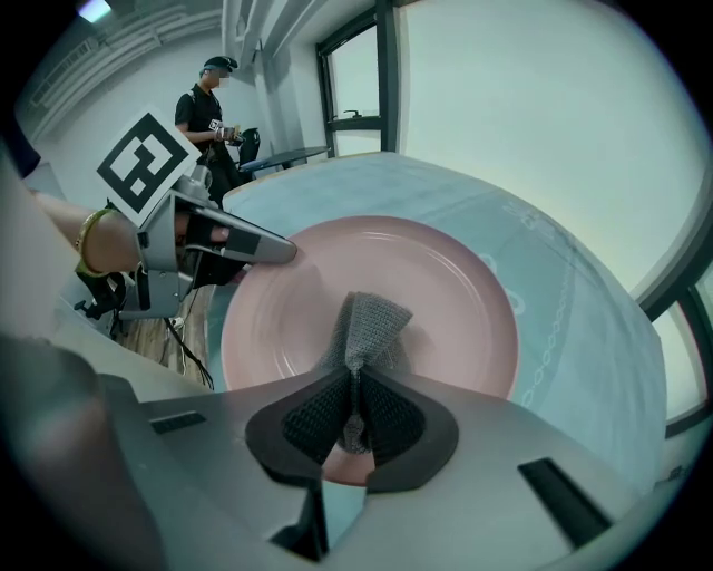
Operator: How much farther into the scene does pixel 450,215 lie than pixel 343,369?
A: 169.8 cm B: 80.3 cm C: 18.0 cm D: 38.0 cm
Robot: C
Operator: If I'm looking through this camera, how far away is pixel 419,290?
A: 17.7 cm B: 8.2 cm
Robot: A
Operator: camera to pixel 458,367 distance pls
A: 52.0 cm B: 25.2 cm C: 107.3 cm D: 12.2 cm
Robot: D
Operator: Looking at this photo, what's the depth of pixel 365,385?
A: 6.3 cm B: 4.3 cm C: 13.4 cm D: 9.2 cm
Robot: D
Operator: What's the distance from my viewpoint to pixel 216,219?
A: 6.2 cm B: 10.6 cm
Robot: B
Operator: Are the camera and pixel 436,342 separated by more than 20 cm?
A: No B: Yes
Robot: A
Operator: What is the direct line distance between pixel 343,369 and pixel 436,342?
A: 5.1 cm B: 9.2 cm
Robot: B
